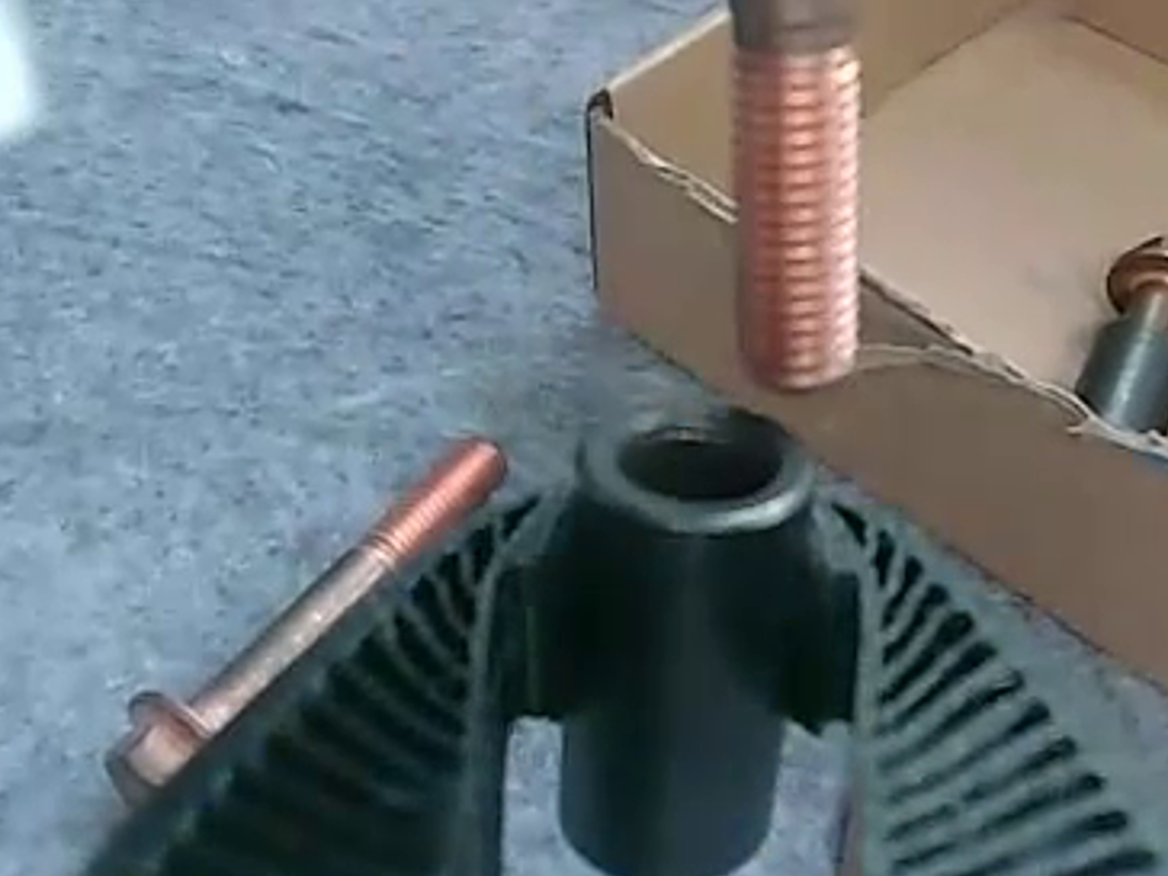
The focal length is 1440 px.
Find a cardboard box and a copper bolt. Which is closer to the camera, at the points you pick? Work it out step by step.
Cardboard box: at (1118, 46), depth ≈ 35.3 cm
Copper bolt: at (168, 730), depth ≈ 19.8 cm
Compare the depths: 19.8 < 35.3
Closer: copper bolt
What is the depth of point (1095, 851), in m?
0.081
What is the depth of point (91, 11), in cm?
33.8
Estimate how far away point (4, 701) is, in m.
0.214
